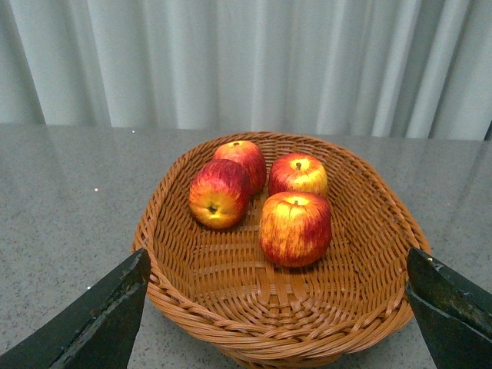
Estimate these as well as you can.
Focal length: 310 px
Q1. Give the straight-line distance between the wicker basket at pixel (254, 307) and the tool tip. Round it.
A1. 7 inches

